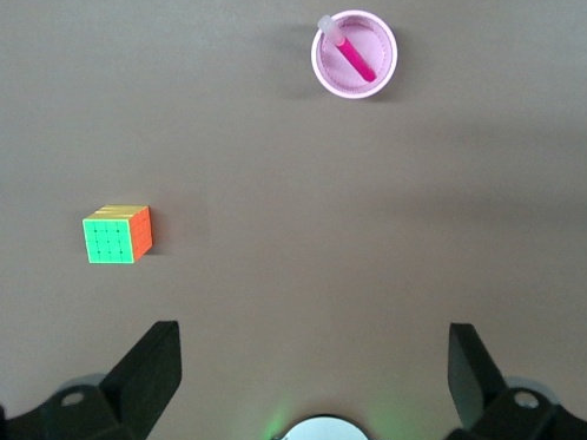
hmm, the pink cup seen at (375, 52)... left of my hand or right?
I'm going with right.
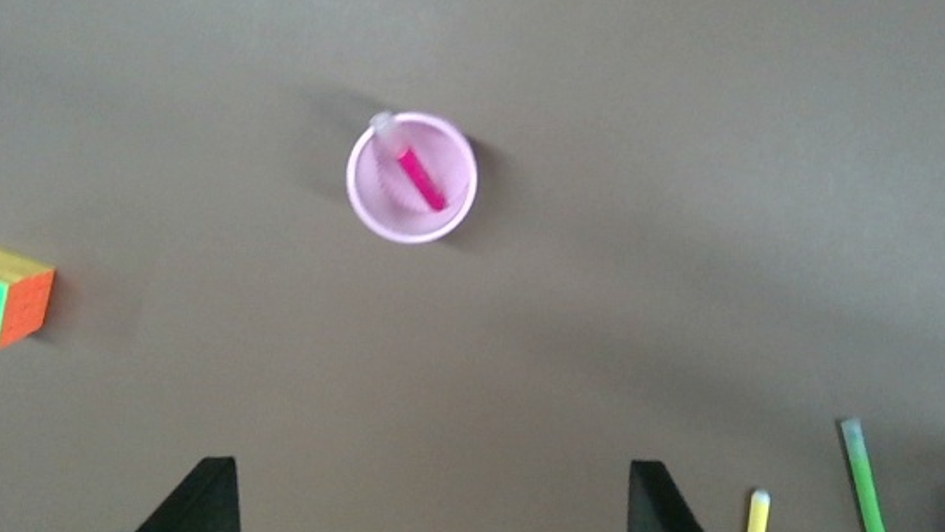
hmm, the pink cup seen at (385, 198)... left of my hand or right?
I'm going with left.
